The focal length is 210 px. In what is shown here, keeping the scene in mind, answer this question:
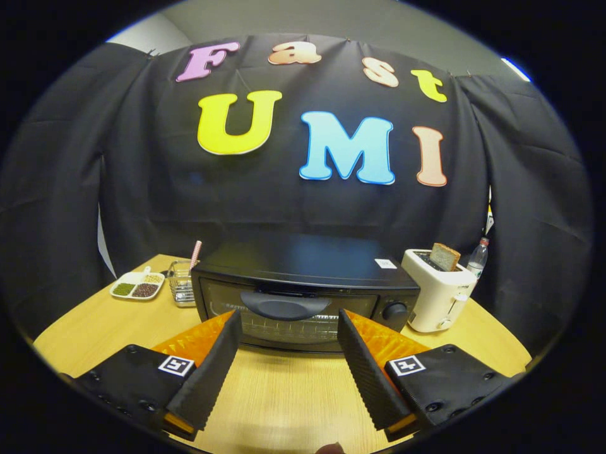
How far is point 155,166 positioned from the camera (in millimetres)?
700

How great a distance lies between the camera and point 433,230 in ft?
2.623

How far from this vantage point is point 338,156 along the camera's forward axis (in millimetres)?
731

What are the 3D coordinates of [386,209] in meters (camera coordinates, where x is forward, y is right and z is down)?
(0.771, 0.331, -0.081)

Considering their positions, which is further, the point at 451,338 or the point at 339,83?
the point at 339,83

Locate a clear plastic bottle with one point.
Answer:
[477, 257]

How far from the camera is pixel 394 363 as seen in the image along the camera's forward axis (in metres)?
0.064

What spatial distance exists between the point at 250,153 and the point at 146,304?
667mm

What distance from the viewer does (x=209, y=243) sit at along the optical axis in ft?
2.543

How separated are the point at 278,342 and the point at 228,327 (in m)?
0.207

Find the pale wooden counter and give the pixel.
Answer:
(283,397)

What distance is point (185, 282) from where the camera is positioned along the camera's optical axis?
0.403m

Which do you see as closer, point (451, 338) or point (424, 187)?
point (451, 338)

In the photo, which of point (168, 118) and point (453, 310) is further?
point (168, 118)

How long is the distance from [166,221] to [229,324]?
2.736 feet

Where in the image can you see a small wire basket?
(180, 284)

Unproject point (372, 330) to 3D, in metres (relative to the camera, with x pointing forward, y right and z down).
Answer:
(0.109, 0.044, 0.073)

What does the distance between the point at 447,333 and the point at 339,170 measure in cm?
68.9

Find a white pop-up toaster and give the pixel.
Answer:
(439,293)

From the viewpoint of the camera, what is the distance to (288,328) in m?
0.261

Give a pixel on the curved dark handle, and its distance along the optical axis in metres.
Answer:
(285, 307), 0.221 metres

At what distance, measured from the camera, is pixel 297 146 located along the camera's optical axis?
72.2 cm
